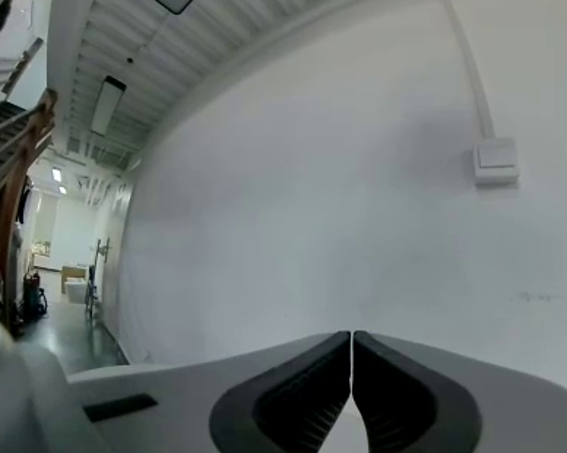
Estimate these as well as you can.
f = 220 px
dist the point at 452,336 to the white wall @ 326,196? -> ~42.2 cm
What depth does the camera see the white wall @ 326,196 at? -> Estimated at 54.8 cm.
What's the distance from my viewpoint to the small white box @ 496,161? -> I'd estimate 25.0 cm.
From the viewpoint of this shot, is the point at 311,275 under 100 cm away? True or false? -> True
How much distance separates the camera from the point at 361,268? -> About 44.5 cm from the camera.
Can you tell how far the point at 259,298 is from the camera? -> Estimated at 64.8 cm.
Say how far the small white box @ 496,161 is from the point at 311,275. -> ~46.2 cm
